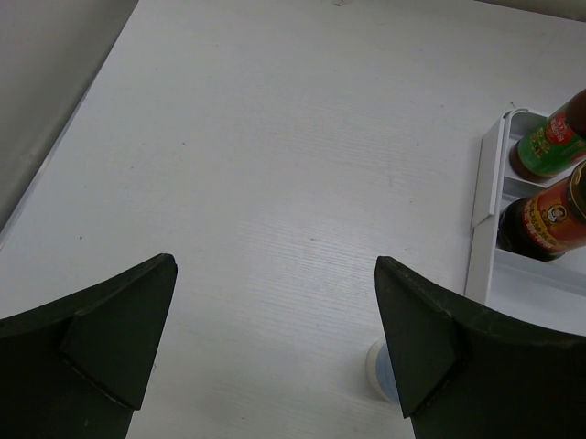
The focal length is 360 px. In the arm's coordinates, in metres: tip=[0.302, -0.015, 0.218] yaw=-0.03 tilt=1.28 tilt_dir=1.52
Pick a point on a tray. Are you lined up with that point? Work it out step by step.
Tray: at (499, 270)
Spot straight below the gripper: (267, 324)
Offset right in the picture ≈ 0.232 m
Offset up in the picture ≈ 0.053 m
Picture right, in the arm's axes = (cos(yaw), sin(yaw)) = (cos(-0.03), sin(-0.03)) = (1.000, -0.030)
Picture up, in the arm's axes = (-sin(yaw), cos(yaw)) = (0.030, 1.000)
Move = offset right * picture right + offset up * picture up = 0.232 * (1.000, -0.030) + 0.053 * (0.030, 1.000) = (0.234, 0.046) m
Target = tip + move = (0.302, -0.015) + (0.234, 0.046) = (0.536, 0.031) m
Length of the move = sqrt(0.234^2 + 0.046^2) = 0.238 m
Lined up (within 0.02 m)? 0.238 >= 0.02, so no
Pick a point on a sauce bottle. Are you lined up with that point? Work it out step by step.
Sauce bottle: at (542, 226)
Spot straight below the gripper: (267, 324)
Offset right in the picture ≈ 0.238 m
Offset up in the picture ≈ 0.076 m
Picture right, in the arm's axes = (cos(yaw), sin(yaw)) = (cos(-0.03), sin(-0.03)) = (1.000, -0.030)
Picture up, in the arm's axes = (-sin(yaw), cos(yaw)) = (0.030, 1.000)
Move = offset right * picture right + offset up * picture up = 0.238 * (1.000, -0.030) + 0.076 * (0.030, 1.000) = (0.240, 0.069) m
Target = tip + move = (0.302, -0.015) + (0.240, 0.069) = (0.542, 0.054) m
Length of the move = sqrt(0.240^2 + 0.069^2) = 0.250 m
Lined up (within 0.02 m)? 0.250 >= 0.02, so no
